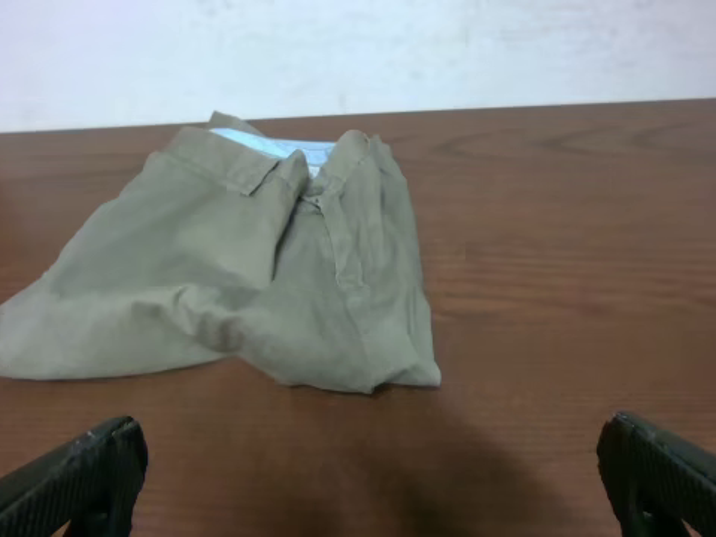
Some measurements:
Of the surface at 378,151 and the pale wall seen at 413,54, the one nearer the lens is the surface at 378,151.
Between the surface at 351,215 and the surface at 606,121, the greater distance from the camera belongs to the surface at 606,121.
Between the surface at 200,46 and the surface at 530,336, the one more in the foreground is the surface at 530,336.
The surface at 552,154 has a depth from the camera of 48.2 centimetres.
Measured from the camera, the surface at 578,55 is 54.0 centimetres away.
